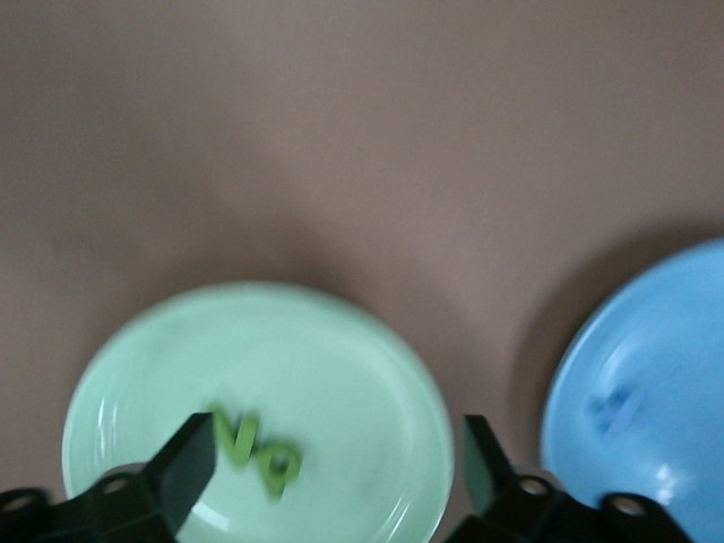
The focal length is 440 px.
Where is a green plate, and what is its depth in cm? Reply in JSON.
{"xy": [333, 385], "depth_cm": 23.7}
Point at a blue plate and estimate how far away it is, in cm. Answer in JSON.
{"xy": [635, 415], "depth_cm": 24.6}
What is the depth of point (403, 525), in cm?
24.8
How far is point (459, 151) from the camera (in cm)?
21.9
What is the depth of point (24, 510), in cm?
9.5
